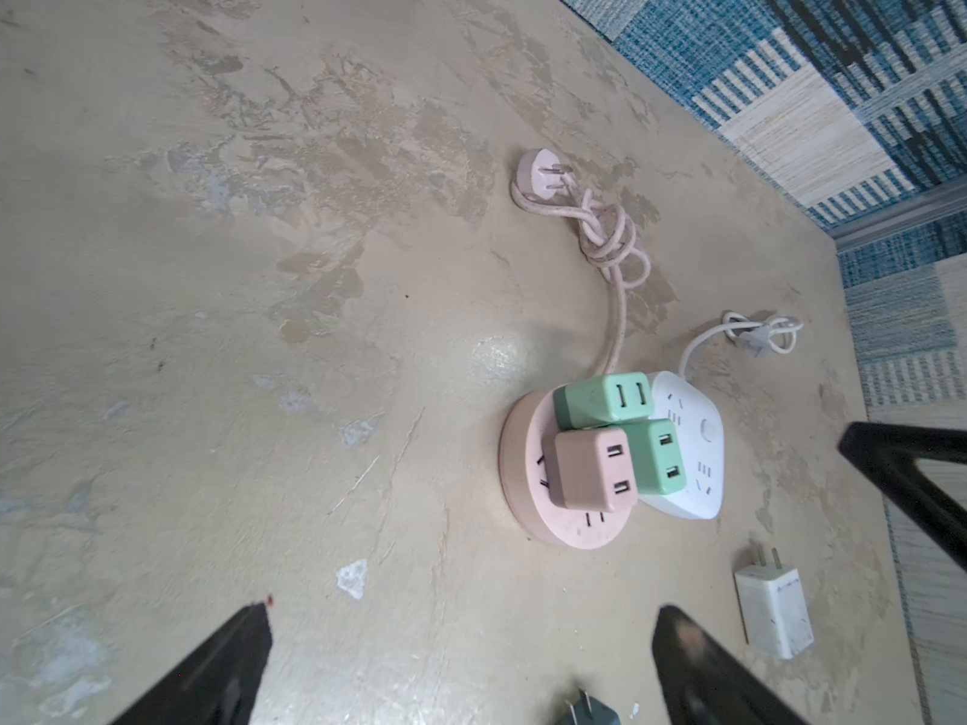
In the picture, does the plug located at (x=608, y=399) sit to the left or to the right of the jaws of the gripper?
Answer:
right
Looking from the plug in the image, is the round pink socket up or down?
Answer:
down
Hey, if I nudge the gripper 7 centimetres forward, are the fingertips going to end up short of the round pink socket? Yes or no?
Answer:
yes
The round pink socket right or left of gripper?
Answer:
right
